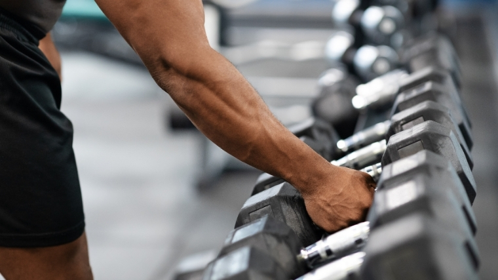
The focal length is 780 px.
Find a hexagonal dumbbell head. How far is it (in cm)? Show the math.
Position in the image: (434, 144)
Edge pixels: (392, 135), (473, 176)
Apparent size = √((473 − 392)² + (176 − 135)²) = 91 px
Real size ≈ 11.9 cm
Distance from the camera = focal length × real size / apparent size = 780 × 11.9 / 91 = 102.0 cm
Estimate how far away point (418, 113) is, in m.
1.14
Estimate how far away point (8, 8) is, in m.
1.11
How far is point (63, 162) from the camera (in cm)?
113.9
